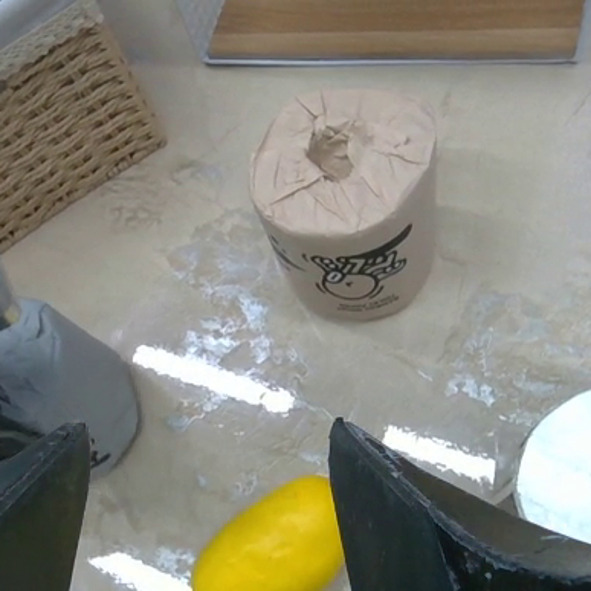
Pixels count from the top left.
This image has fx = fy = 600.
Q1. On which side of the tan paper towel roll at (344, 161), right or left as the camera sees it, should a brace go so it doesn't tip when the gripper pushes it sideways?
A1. Right.

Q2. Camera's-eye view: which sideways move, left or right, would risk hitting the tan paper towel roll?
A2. Right.

